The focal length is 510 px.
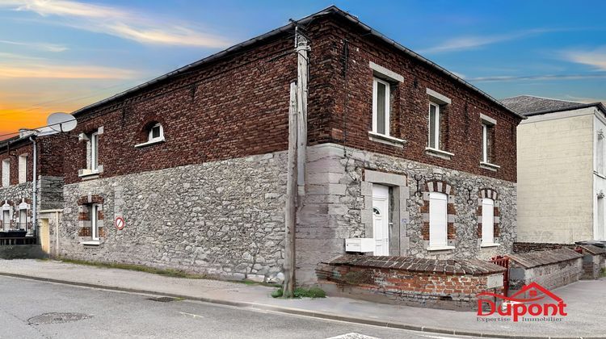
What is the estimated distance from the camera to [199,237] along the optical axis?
47.4ft

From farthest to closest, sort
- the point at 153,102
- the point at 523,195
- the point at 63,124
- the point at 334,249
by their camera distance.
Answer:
the point at 523,195 > the point at 63,124 > the point at 153,102 > the point at 334,249

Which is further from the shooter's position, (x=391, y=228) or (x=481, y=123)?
(x=481, y=123)

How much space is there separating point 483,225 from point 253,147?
9.78 m

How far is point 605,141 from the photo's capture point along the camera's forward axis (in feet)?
80.3

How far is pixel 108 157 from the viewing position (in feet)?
60.8

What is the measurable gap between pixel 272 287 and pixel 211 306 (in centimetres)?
219

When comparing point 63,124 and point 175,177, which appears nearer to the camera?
point 175,177

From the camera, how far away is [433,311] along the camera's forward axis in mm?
9211

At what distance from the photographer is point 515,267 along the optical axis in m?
11.0

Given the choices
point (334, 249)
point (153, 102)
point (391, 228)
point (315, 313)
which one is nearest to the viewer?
point (315, 313)

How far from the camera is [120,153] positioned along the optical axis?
17938 mm

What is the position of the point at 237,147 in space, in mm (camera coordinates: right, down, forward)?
(-1741, -595, 13531)

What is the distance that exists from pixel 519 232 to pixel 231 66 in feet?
54.9

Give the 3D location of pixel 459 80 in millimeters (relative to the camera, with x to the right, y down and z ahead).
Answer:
(5049, -2884, 16328)

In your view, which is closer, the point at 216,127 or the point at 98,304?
the point at 98,304

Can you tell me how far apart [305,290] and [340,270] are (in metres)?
0.91

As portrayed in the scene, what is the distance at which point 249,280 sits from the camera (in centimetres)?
1280

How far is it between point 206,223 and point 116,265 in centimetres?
514

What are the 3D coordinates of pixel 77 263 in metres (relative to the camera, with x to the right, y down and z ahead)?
(-8.47, 3.54, 19.03)

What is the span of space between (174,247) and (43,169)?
1197 cm

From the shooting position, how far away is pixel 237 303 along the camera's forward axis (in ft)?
33.1

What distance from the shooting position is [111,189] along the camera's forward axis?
59.9ft
